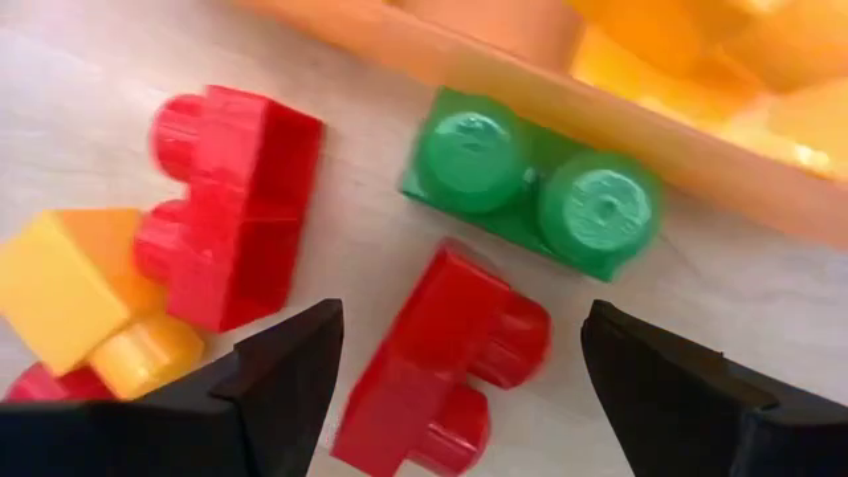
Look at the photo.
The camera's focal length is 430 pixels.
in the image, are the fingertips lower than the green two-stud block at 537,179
Yes.
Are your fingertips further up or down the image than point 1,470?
In the image, the fingertips appear further up.
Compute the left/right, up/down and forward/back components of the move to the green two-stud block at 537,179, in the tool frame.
It's 0.021 meters to the right, 0.029 meters up and 0.024 meters forward in the gripper's frame.
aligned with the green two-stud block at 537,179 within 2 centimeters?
No.
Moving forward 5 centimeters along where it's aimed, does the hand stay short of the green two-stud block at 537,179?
No.
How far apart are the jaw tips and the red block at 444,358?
That's about 0.015 meters.
